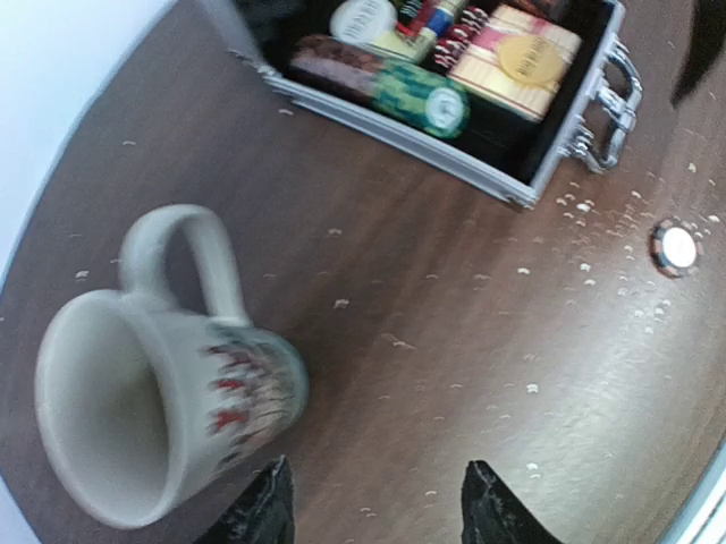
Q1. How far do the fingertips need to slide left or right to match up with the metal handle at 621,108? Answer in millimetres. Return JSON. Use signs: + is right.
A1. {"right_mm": 168}

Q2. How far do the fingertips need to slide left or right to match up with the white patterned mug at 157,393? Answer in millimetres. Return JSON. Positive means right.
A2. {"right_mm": -128}

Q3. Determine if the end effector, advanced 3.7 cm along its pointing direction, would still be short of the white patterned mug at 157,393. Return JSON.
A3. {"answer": true}

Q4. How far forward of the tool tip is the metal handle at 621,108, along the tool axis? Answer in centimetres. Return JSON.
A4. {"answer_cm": 17.6}

